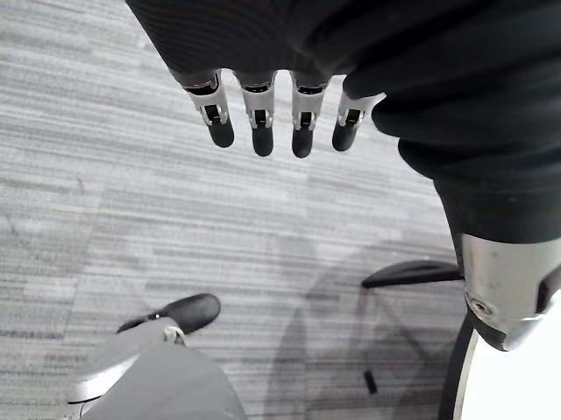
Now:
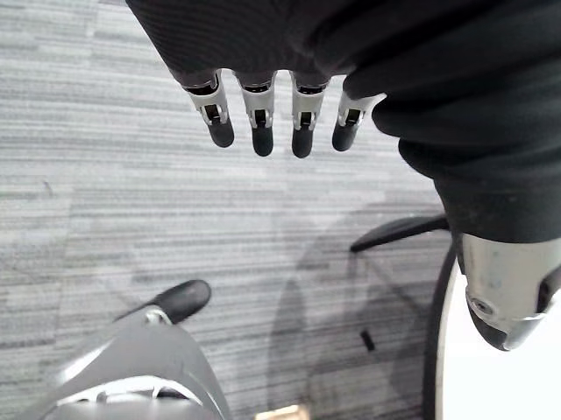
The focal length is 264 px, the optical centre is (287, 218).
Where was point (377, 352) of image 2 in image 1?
[378, 395]
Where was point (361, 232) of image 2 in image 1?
[374, 268]
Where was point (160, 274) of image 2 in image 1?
[174, 283]
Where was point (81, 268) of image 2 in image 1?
[99, 267]
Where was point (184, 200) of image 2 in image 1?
[207, 214]
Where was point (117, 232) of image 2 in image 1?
[138, 236]
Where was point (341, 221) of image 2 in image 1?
[355, 255]
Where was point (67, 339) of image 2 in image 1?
[74, 337]
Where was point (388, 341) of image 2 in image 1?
[391, 386]
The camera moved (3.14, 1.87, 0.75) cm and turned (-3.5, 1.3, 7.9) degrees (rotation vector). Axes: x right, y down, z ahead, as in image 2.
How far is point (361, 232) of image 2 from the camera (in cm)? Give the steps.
In image 1: (374, 268)
Lens distortion: small
Without the rotation = (374, 268) rotated by (3.5, -1.3, -7.9) degrees = (372, 239)
Parallax in x = 372 - 361 = 11 px
Pixels from centre = 372 - 287 = 85 px
Depth = (focal length * move right - pixels from centre * move ahead) / parallax = (264 * 3.14 - 85 * 0.75) / 11 = (828.96 - 63.75) / 11 = 765.21 / 11 = 69.6 cm
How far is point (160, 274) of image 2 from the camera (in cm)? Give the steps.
In image 1: (174, 283)
Lens distortion: small
Without the rotation = (174, 283) rotated by (3.5, -1.3, -7.9) degrees = (177, 282)
Parallax in x = 177 - 160 = 17 px
Pixels from centre = 177 - 287 = -110 px
Depth = (focal length * move right - pixels from centre * move ahead) / parallax = (264 * 3.14 - (-110) * 0.75) / 17 = (828.96 - (-82.5)) / 17 = 911.46 / 17 = 53.6 cm
